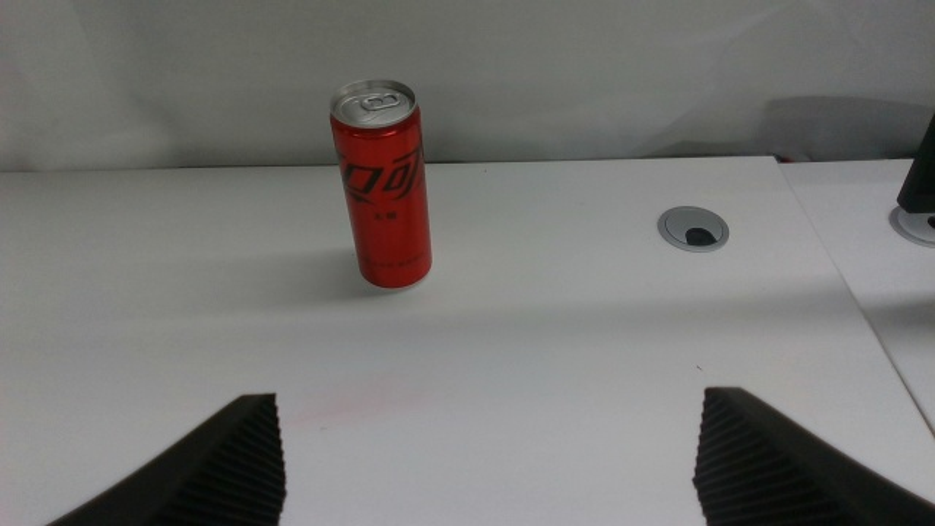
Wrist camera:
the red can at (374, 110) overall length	15.0 centimetres.
